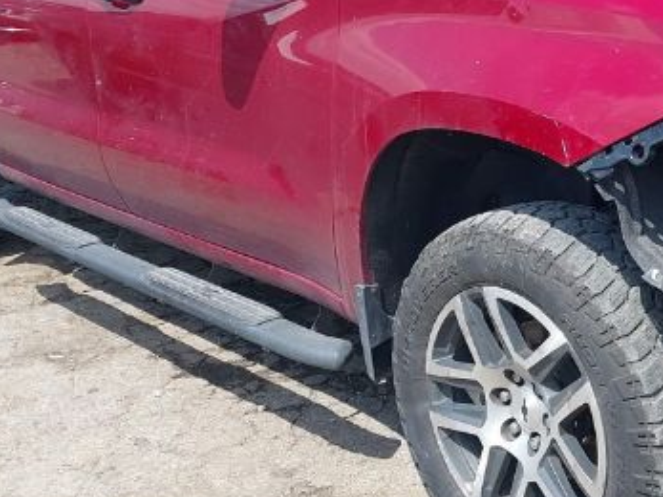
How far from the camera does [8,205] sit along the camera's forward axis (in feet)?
17.3

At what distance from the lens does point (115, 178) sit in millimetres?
4377

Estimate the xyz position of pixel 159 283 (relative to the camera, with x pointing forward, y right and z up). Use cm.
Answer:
(415, -52, -10)

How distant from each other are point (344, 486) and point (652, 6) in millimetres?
1863

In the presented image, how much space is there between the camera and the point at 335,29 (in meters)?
3.21

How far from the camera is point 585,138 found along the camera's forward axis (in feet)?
8.30

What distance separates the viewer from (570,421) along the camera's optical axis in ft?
9.53

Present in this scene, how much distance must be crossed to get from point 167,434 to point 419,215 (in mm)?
1339

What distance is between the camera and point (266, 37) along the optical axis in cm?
345

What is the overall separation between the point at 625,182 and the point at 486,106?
1.25ft

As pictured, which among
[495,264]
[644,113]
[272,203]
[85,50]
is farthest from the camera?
[85,50]

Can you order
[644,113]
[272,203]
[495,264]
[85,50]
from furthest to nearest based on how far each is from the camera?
1. [85,50]
2. [272,203]
3. [495,264]
4. [644,113]

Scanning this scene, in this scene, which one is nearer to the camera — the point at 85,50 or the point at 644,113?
the point at 644,113

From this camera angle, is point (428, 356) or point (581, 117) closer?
point (581, 117)

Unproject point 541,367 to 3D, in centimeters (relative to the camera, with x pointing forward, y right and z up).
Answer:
(285, 46, -26)

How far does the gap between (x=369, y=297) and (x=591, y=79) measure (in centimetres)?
104

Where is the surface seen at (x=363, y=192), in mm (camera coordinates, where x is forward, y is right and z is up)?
(3226, 81, 139)

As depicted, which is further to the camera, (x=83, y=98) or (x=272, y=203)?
(x=83, y=98)

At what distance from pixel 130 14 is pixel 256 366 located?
1.38 meters

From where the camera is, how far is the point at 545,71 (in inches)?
103

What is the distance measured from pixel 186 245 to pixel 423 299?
129cm

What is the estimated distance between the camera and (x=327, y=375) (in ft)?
15.0

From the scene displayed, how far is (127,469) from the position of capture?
405 cm
